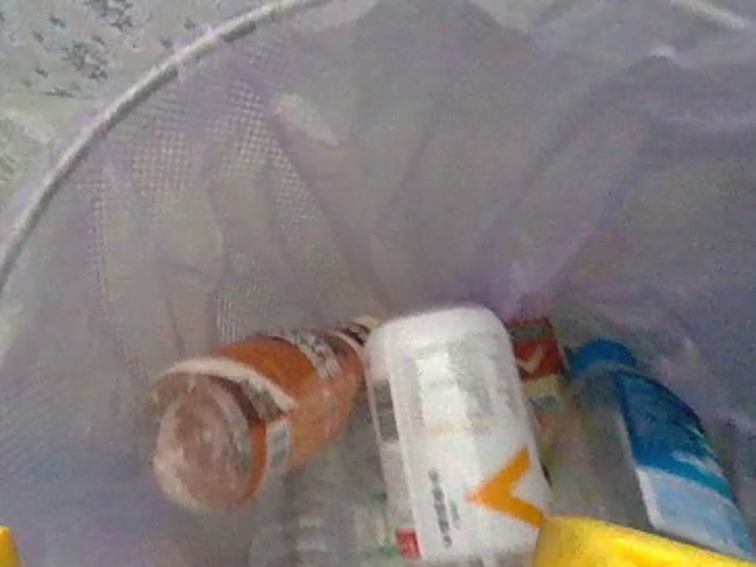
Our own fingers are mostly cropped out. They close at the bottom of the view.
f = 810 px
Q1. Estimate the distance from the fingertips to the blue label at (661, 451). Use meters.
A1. 0.257

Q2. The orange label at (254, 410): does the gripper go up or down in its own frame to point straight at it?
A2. down

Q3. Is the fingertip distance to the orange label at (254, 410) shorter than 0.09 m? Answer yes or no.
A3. No

